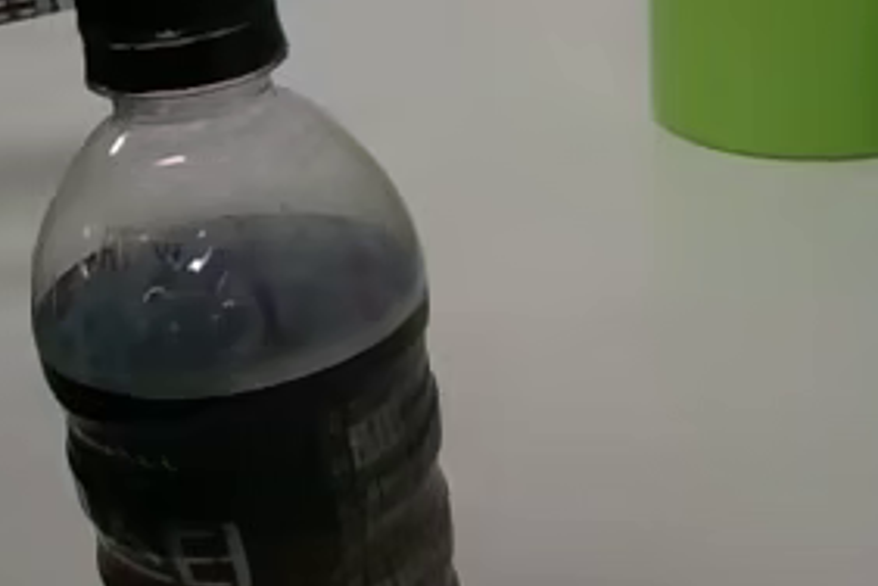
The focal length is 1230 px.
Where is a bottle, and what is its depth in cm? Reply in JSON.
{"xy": [231, 335], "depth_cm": 18.6}
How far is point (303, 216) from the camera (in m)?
0.191
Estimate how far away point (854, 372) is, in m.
0.386
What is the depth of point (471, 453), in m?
0.369
